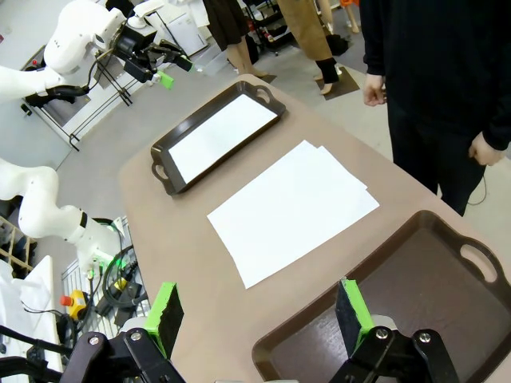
[request] 59 centimetres wide hole, the white paper sheet at pixel column 302, row 201 pass or not
Yes or no?
[reply] Yes
[request] camera to the white paper sheet at pixel column 302, row 201 distance pls
Reply in plain English.
[reply] Somewhere near 58.6 centimetres.
[request] Range to the dark brown handled plastic tray at pixel column 416, row 281? Reply in plain English.
[reply] That's 40.4 centimetres.
[request] Measure how far the dark brown handled plastic tray at pixel column 416, row 281 and the white paper sheet at pixel column 302, row 201 are from each other. Reply in plain English.
[reply] Roughly 27.7 centimetres.
